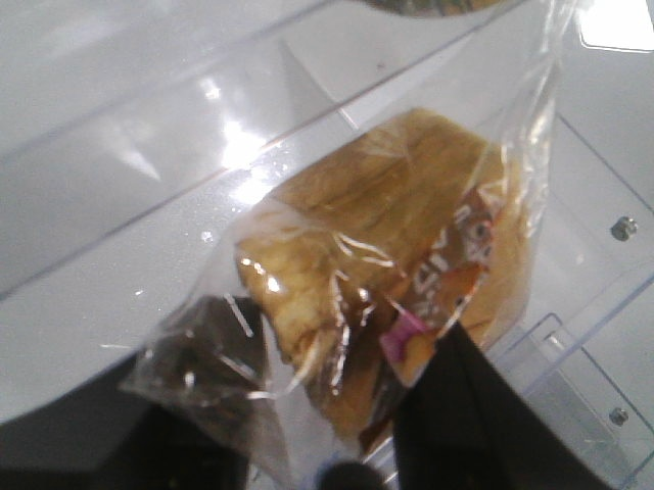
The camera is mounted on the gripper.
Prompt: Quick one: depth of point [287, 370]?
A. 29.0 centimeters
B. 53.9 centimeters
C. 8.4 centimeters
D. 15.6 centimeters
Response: C.

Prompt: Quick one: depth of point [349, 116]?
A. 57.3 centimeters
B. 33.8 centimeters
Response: B.

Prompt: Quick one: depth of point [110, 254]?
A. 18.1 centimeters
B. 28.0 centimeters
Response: B.

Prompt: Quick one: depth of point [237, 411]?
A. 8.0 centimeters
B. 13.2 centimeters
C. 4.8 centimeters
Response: A.

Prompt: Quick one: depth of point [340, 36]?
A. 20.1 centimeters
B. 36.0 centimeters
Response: B.

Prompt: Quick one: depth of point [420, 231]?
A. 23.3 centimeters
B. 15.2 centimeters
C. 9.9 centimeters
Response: C.

